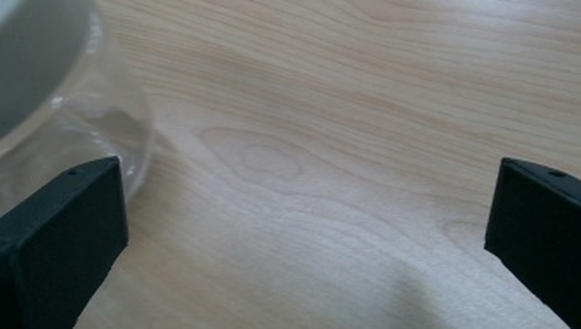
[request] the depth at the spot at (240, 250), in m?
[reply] 0.132 meters
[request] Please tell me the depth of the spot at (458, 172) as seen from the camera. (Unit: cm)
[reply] 14.5 centimeters
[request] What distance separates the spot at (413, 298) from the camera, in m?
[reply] 0.123 meters
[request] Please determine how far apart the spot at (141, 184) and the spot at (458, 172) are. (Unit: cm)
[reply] 12.1 centimeters
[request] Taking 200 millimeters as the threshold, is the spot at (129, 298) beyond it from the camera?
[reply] no
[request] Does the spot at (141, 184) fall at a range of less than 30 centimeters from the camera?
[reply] yes
